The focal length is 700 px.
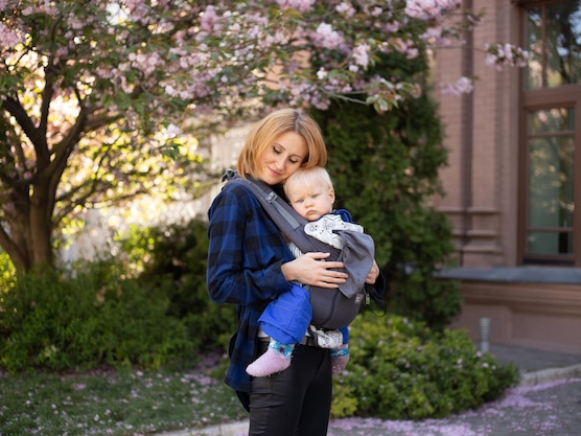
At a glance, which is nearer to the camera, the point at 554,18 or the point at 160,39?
the point at 160,39

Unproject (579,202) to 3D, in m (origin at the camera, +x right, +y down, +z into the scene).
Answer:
(3.45, -0.19, 8.42)

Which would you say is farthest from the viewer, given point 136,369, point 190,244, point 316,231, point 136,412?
point 190,244

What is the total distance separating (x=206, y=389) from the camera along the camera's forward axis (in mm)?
5765

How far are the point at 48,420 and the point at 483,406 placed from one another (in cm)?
337

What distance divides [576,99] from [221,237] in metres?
7.01

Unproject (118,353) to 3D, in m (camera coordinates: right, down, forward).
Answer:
(-1.52, 1.20, 6.20)

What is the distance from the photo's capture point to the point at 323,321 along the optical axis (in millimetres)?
2619

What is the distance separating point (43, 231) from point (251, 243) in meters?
4.74

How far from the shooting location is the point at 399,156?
7.21 meters

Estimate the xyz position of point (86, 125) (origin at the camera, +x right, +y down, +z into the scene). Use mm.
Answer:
(-1954, -879, 6689)

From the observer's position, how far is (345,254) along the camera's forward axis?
265 centimetres

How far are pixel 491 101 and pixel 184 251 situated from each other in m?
4.27

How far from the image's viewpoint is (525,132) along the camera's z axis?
8908 millimetres

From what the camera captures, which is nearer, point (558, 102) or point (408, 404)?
point (408, 404)

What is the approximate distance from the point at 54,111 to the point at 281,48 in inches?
109

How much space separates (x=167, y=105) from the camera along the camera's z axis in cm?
565

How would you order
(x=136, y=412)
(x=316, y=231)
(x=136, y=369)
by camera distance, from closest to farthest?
(x=316, y=231), (x=136, y=412), (x=136, y=369)

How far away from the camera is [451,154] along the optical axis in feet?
30.5

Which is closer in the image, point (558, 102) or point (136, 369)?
point (136, 369)

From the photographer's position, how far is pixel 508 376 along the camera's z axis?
590cm

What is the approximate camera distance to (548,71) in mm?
8747

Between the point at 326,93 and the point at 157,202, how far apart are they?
3559 millimetres
